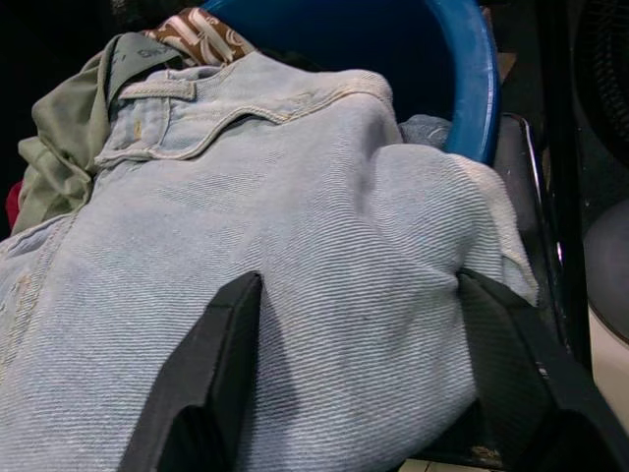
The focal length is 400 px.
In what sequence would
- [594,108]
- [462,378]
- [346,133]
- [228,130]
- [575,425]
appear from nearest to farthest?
[575,425]
[462,378]
[346,133]
[228,130]
[594,108]

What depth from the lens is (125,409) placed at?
0.316 ft

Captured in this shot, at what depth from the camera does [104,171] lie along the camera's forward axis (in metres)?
0.246

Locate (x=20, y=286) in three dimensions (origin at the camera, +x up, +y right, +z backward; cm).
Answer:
(-2.1, -11.0, -14.9)

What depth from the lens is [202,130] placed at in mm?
218

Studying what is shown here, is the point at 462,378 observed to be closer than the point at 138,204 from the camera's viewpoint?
Yes

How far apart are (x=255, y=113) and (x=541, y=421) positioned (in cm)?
17.9

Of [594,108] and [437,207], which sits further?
[594,108]

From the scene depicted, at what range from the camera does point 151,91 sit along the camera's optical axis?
25.9 cm

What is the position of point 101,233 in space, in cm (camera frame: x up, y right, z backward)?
(-0.1, -8.0, -15.0)

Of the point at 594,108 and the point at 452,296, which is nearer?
the point at 452,296

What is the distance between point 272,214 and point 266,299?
33 millimetres

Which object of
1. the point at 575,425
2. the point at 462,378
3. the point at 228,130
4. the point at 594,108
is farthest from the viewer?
the point at 594,108

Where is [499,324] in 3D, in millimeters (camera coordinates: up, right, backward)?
(-20, 39, -84)

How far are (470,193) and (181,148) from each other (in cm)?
16.7

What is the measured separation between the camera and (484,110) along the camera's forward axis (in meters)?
0.159

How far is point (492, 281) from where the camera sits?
0.097m

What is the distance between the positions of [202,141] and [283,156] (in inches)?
2.50

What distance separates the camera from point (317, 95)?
191 mm

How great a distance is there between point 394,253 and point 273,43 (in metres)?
0.234

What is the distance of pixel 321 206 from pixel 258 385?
0.170 feet

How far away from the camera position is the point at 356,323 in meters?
0.094

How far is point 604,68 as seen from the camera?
18.28 inches
